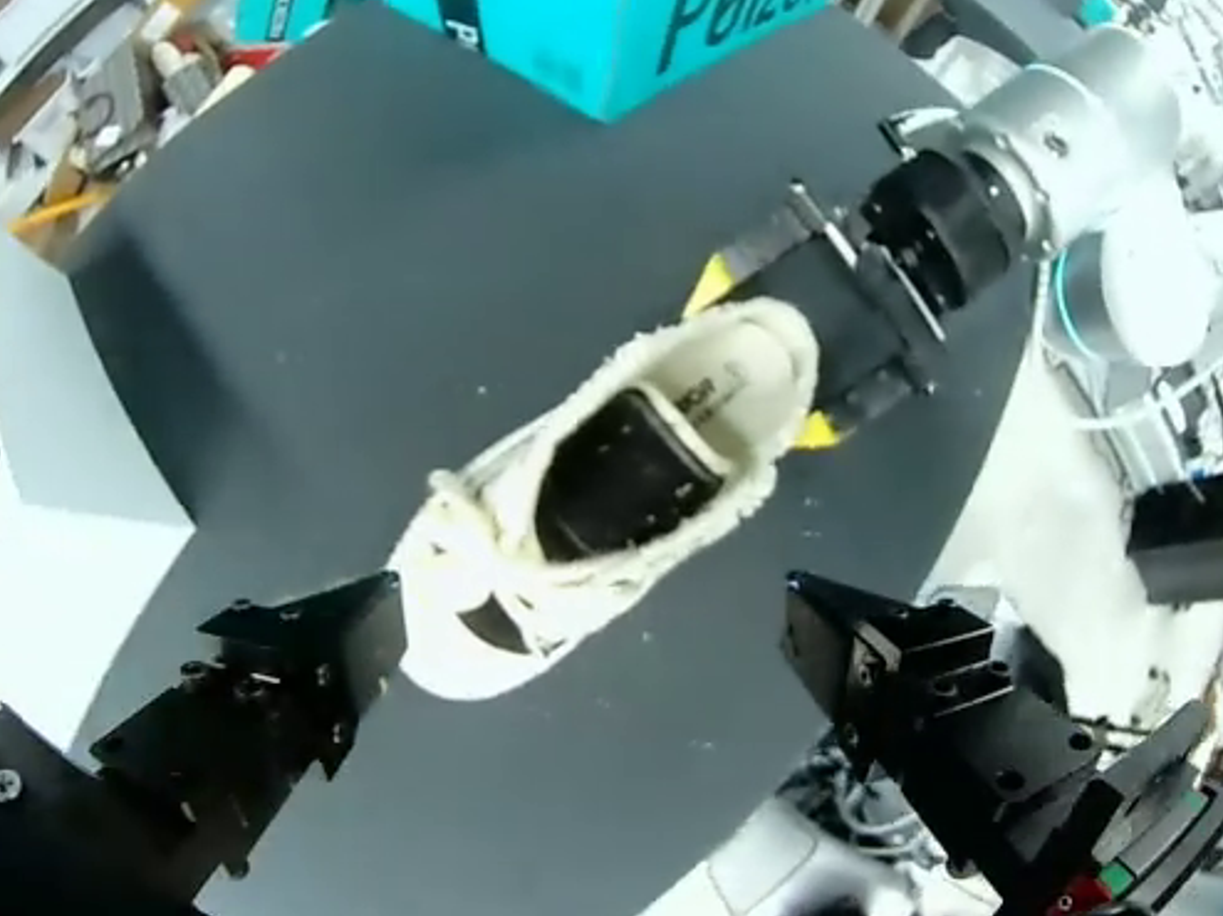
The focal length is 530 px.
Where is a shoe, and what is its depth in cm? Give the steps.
Location: (535, 545)
Edges: (548, 411), (660, 577)
Span in pixels = sqrt((660 - 548)^2 + (577 - 411)^2) = 200 px
Actual span ≈ 7.3 cm
Distance from the camera = focal length * actual span / span in pixels = 530 * 7.3 / 200 = 19.3 cm
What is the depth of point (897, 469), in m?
0.297
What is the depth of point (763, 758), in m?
0.243
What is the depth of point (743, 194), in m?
0.339
